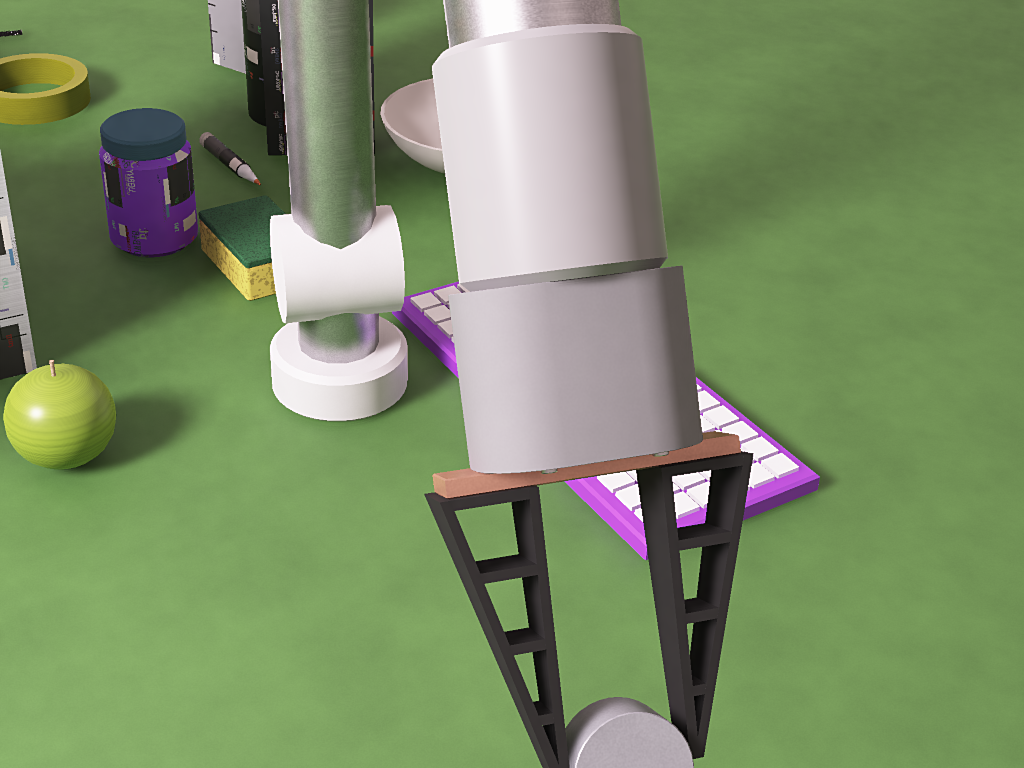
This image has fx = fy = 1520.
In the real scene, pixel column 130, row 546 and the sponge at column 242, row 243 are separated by 29 cm, point to point.
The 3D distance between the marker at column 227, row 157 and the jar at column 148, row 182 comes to 16 cm.
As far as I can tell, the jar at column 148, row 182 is 108 cm from the camera.
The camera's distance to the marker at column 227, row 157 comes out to 124 cm.
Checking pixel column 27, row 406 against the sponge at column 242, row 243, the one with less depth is pixel column 27, row 406.
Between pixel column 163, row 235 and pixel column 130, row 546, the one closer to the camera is pixel column 130, row 546.
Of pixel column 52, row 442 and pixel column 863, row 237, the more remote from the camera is pixel column 863, row 237.
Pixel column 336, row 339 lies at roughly 95 cm from the camera.
